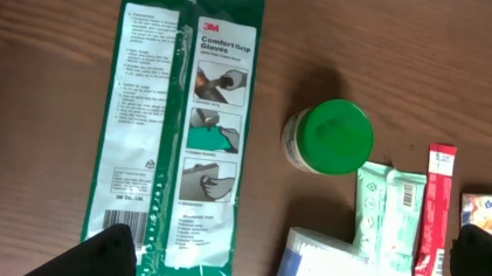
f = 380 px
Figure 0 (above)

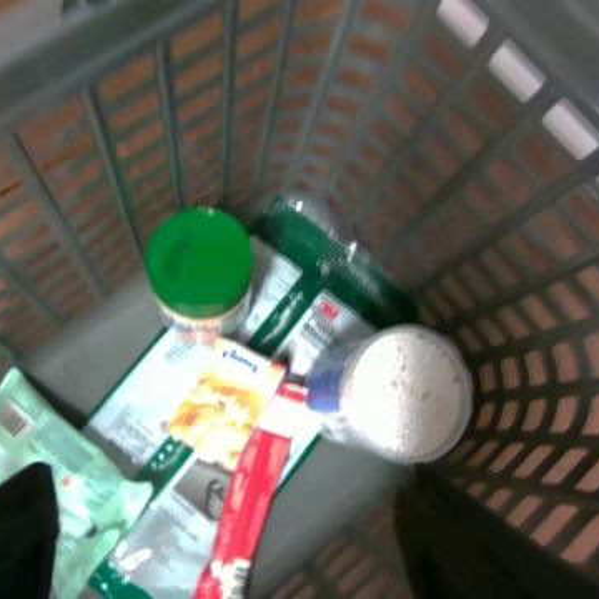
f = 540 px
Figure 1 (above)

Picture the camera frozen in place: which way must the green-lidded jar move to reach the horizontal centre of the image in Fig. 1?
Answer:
right
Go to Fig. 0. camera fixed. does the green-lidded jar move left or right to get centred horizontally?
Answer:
left
